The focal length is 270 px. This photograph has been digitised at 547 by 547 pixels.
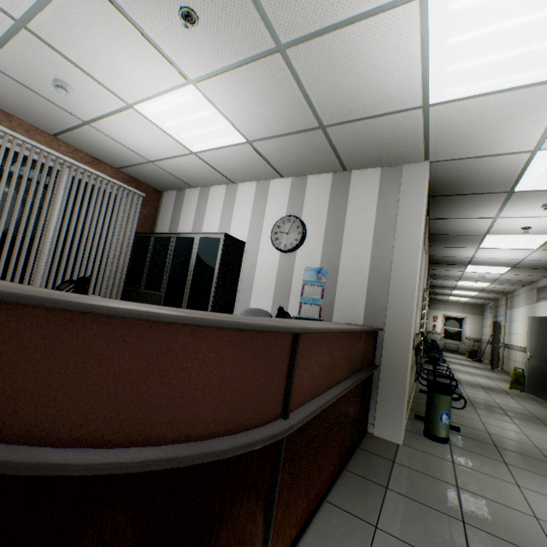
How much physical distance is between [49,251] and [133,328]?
455cm

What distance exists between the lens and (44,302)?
744 millimetres

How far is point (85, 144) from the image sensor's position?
428 cm

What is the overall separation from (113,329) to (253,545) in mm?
1080

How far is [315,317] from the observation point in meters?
3.71

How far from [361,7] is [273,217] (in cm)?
276

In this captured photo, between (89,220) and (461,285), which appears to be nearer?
(89,220)

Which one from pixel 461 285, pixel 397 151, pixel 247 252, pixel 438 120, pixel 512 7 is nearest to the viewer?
pixel 512 7

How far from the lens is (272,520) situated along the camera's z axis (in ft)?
3.92

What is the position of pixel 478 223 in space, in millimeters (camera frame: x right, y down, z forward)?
(3692, -902, 4934)

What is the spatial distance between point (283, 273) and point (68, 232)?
11.6 feet

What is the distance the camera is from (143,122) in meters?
3.47

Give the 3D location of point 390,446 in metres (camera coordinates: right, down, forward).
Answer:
(1.23, 1.83, 2.89)

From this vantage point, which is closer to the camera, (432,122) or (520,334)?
(432,122)

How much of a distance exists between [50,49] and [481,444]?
628cm

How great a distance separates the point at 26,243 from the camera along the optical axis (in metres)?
3.93

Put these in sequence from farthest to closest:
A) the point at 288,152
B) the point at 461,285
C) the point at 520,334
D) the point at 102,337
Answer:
the point at 461,285 → the point at 520,334 → the point at 288,152 → the point at 102,337

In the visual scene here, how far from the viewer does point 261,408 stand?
3.71 feet

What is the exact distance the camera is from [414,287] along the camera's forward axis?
3184 millimetres

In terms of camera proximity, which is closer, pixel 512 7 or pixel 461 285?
pixel 512 7

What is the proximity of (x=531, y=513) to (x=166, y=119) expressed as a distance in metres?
5.13

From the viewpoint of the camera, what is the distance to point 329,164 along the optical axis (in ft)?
12.3

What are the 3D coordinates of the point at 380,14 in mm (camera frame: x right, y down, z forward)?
(716, -1726, 1826)
